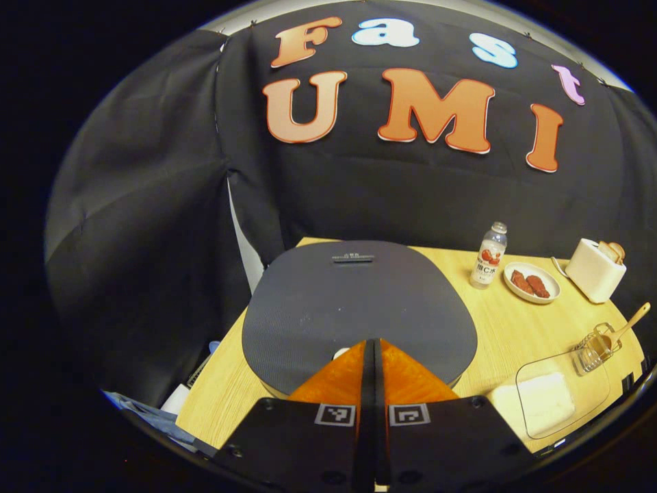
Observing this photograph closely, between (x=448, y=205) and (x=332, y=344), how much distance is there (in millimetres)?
644

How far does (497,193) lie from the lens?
20.97 inches

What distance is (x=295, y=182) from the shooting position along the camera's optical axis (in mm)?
740

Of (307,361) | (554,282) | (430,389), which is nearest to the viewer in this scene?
(430,389)

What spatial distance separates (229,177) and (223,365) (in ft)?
2.54

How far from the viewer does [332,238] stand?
2.677ft

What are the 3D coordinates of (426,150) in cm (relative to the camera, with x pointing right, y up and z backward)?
(27.5, 32.6, -54.3)

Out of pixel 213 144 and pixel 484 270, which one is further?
pixel 213 144

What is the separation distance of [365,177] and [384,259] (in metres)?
0.49

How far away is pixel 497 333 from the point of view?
0.31 meters

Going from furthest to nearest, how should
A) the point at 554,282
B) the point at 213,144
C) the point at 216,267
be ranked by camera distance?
the point at 216,267, the point at 213,144, the point at 554,282

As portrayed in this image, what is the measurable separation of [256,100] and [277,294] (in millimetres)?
811

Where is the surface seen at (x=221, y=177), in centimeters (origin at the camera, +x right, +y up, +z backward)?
(-44.5, 31.2, -77.2)

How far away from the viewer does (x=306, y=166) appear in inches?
27.19

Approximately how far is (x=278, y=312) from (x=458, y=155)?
660 mm

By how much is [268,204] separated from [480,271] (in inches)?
31.87

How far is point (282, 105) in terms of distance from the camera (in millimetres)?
583

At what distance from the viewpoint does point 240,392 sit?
25.5 centimetres

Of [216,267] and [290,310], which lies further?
[216,267]

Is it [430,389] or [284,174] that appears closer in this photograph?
[430,389]

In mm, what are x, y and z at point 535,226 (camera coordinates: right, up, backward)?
(742, 87, -527)

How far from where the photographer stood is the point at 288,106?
58.2 cm

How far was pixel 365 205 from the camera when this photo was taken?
70.2 cm
